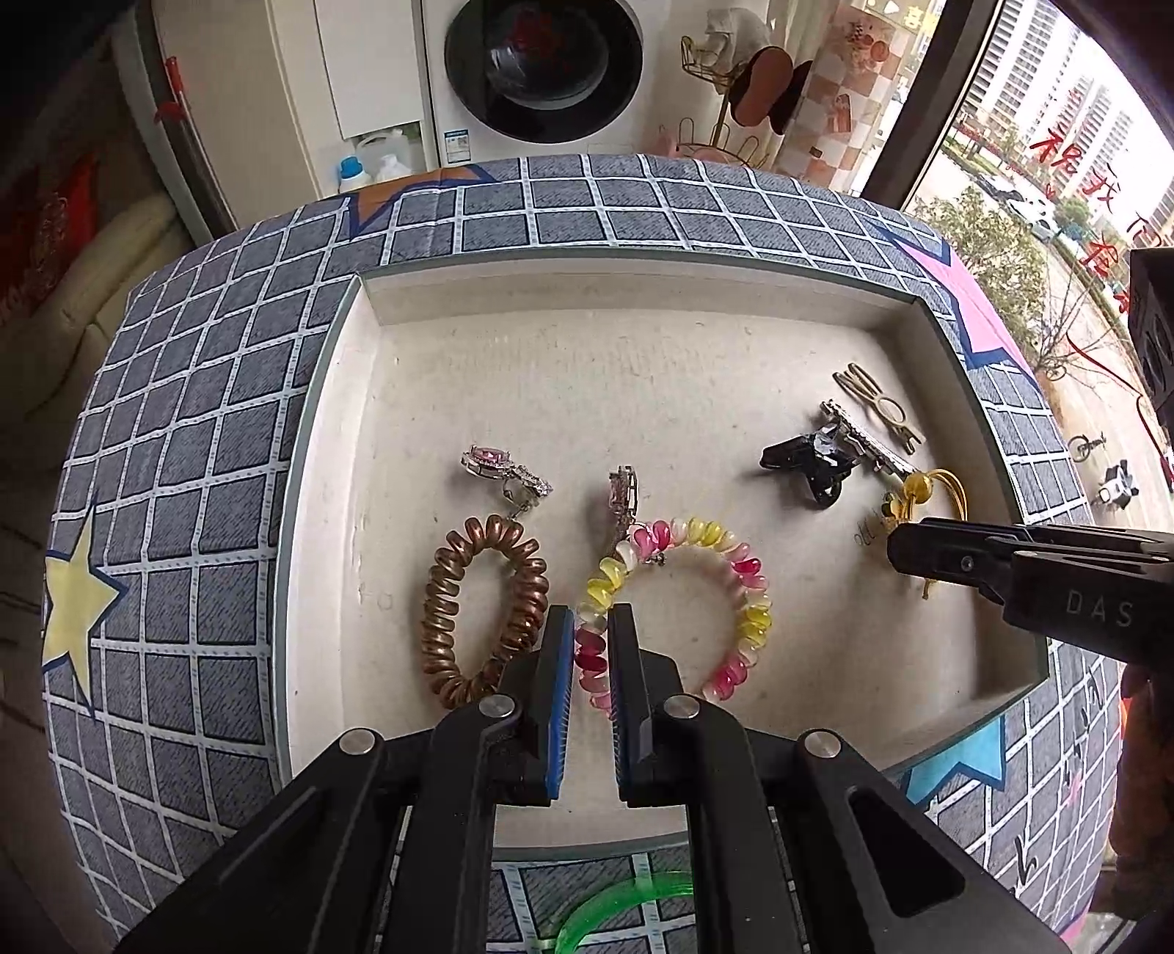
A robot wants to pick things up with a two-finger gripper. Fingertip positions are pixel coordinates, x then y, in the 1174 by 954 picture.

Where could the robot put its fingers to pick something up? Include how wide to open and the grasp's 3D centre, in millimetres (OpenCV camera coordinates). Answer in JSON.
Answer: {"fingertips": [[416, 550], [544, 668]], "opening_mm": 59, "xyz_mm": [-37, 34, 141]}

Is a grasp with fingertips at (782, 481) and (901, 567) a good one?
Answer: No

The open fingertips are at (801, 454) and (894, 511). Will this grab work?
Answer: No

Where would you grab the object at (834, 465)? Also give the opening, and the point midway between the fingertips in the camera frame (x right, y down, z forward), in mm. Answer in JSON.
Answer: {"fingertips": [[757, 423], [849, 521]], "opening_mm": 55, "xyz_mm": [85, -12, 167]}

